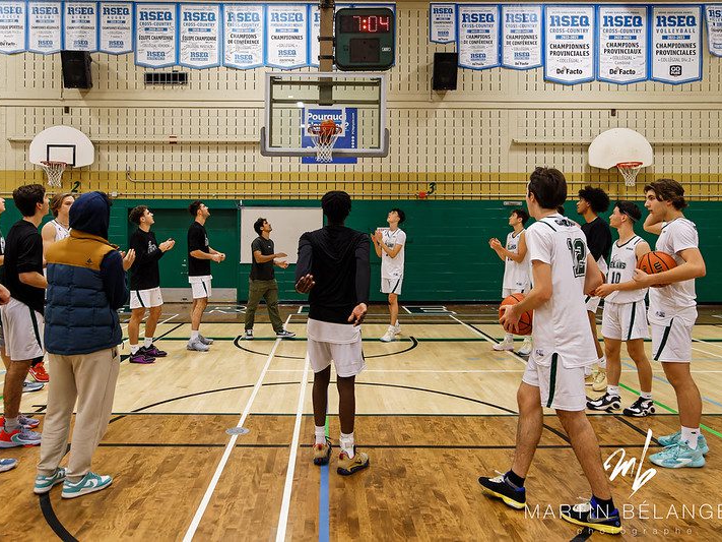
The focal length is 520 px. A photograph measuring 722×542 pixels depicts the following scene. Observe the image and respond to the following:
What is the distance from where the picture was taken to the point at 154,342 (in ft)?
25.9

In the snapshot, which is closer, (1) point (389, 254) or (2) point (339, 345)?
(2) point (339, 345)

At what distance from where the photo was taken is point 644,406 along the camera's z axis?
4.68 metres

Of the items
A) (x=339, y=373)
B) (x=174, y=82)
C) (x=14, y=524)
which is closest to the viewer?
(x=14, y=524)

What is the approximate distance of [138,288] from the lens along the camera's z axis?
6774 mm

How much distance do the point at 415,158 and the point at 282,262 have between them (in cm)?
618

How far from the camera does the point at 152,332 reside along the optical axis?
6956mm

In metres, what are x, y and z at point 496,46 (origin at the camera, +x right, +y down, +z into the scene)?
(3.27, -5.45, 12.60)

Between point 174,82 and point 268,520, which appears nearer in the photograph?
point 268,520

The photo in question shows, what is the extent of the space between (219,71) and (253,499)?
38.2 ft

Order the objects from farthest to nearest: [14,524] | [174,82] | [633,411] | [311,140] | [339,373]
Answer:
[174,82] > [311,140] > [633,411] > [339,373] > [14,524]

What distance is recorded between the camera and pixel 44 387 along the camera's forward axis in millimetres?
5441

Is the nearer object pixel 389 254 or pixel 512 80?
pixel 389 254

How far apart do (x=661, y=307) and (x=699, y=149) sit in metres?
11.4

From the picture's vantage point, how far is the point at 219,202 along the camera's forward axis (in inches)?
496

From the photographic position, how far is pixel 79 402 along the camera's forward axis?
9.95 feet

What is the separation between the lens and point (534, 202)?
2.99 m

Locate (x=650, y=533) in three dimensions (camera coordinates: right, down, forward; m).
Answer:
(1.54, 1.40, 2.78)

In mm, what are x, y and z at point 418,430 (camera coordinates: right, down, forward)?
(478, 1321, 4288)

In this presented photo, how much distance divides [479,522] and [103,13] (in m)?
13.9

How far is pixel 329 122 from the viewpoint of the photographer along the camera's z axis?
810cm

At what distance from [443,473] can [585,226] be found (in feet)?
10.1

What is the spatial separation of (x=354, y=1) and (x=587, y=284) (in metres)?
11.2
